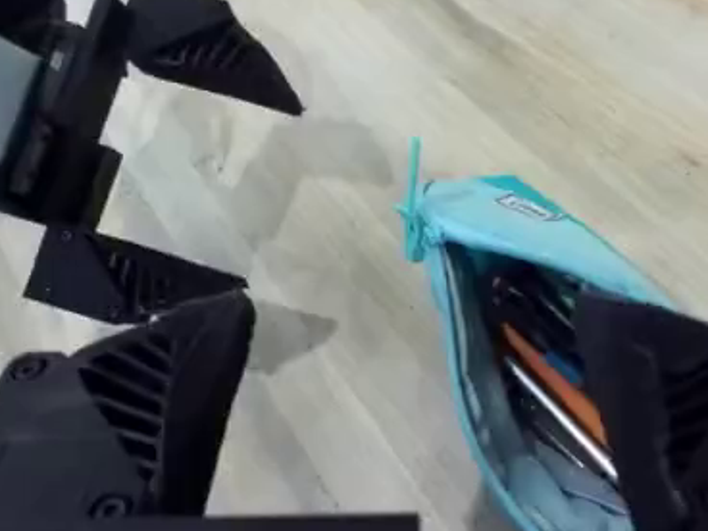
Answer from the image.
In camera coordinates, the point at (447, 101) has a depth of 0.47 meters.
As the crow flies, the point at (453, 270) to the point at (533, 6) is 0.24 meters.
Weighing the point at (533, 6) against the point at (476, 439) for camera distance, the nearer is the point at (476, 439).
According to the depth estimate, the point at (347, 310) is 0.46 meters from the camera.
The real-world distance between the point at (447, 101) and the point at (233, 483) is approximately 0.29 meters.
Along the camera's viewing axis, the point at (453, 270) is 0.33 meters out.
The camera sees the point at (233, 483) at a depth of 0.45 meters.
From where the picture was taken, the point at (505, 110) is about 0.45 meters away.
